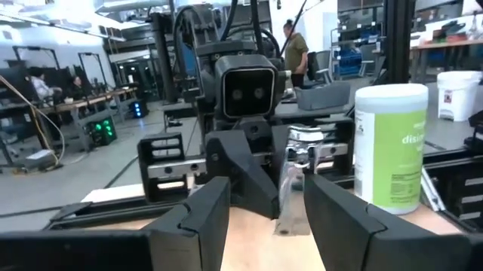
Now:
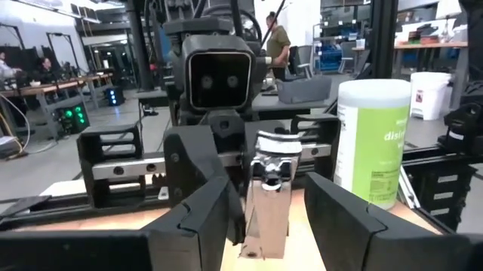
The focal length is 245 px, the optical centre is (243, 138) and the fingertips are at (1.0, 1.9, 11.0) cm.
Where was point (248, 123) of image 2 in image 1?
[274, 127]
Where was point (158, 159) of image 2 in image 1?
[199, 160]
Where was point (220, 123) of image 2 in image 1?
[251, 128]
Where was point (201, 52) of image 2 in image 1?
[232, 70]
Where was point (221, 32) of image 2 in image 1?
[245, 51]
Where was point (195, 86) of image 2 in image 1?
[227, 98]
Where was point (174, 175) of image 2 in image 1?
[213, 172]
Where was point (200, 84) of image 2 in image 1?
[231, 97]
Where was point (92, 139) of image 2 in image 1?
[147, 144]
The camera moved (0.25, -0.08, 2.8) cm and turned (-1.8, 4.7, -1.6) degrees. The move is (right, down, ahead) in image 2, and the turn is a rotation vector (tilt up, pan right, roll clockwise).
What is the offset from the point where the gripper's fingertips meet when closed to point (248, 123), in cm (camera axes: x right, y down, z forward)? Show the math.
Match in image 1: (274, 127)
Lens distortion: small
Without the rotation = (274, 127) rotated by (1.8, -4.7, 1.6) degrees = (254, 120)
Disparity in x = 254 - 248 = 6 px, too small to triangulate
Depth by eye ~ 16.6 cm
Right of the camera = (x - centre x) * depth / focal length = (248 - 243) * 16.6 / 245 = 0.3 cm
Down from the camera = (y - centre y) * depth / focal length = (123 - 138) * 16.6 / 245 = -1.0 cm
Offset = (right, down, depth) - fingertips = (0.3, -1.0, 16.6) - (1.0, 1.9, 11.0) = (-0.7, -2.9, 5.6) cm
Would closing now pinch that exact spot? no
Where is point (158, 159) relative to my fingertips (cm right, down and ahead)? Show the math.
Match in image 1: (199, 160)
Lens distortion: small, but there's too little parallax to triangulate reliably
Depth by eye ~ 16.9 cm
Right of the camera = (x - centre x) * depth / focal length = (158 - 243) * 16.9 / 245 = -5.9 cm
Down from the camera = (y - centre y) * depth / focal length = (159 - 138) * 16.9 / 245 = 1.4 cm
Offset = (right, down, depth) - fingertips = (-5.9, 1.4, 16.9) - (1.0, 1.9, 11.0) = (-6.9, -0.5, 5.9) cm
Would closing now pinch that exact spot? no
